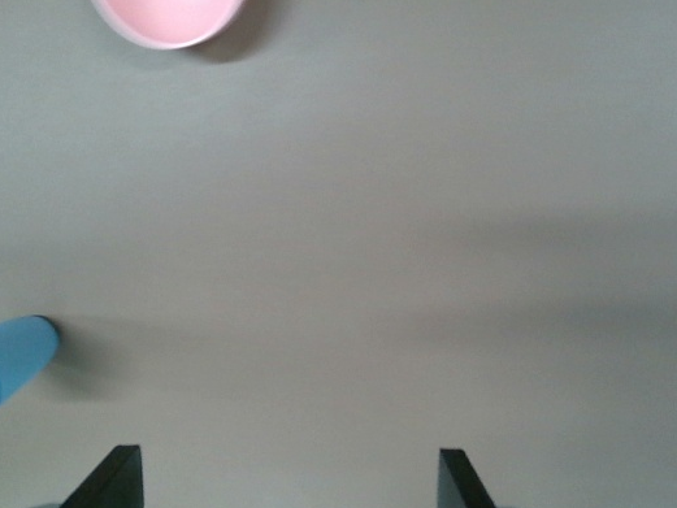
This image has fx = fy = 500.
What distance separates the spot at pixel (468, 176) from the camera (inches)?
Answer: 18.4 inches
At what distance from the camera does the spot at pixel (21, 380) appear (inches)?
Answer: 19.3 inches
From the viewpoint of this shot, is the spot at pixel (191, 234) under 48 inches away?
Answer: Yes
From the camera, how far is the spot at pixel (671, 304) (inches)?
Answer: 18.7 inches
